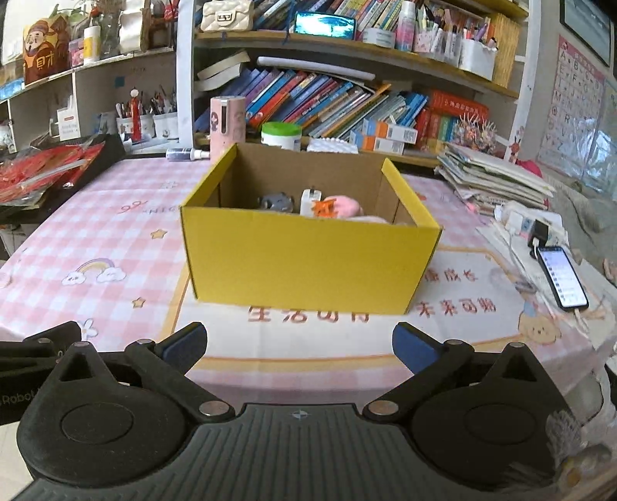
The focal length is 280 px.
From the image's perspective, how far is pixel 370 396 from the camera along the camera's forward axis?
237 mm

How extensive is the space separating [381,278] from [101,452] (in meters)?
0.274

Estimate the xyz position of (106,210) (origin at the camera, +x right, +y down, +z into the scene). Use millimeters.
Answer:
(-358, -85, 450)

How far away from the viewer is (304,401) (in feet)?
0.754

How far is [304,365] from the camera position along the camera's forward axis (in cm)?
25.7

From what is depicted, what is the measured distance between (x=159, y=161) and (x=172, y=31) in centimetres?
39.6

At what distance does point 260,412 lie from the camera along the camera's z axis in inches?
2.17

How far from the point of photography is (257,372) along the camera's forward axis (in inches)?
9.68

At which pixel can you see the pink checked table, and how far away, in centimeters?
(96, 231), 39.6 centimeters

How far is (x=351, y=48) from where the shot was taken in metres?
0.582

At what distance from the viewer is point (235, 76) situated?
1.999 feet

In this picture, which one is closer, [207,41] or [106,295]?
[106,295]

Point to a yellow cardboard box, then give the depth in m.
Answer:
[309,262], 0.268 m

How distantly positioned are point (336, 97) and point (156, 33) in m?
0.546

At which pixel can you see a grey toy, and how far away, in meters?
[276, 201], 0.405 meters

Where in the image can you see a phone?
(562, 278)

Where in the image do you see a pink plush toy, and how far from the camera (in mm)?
(343,206), 390 mm

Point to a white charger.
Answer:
[309,199]

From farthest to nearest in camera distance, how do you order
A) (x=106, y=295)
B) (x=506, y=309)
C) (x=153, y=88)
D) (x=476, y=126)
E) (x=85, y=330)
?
(x=153, y=88) > (x=476, y=126) > (x=506, y=309) > (x=106, y=295) > (x=85, y=330)

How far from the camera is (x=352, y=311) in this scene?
12.26 inches

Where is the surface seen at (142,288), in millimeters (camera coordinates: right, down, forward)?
(-187, 39, 311)

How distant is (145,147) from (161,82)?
0.274 metres

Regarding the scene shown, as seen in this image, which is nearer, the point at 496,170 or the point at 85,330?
the point at 85,330
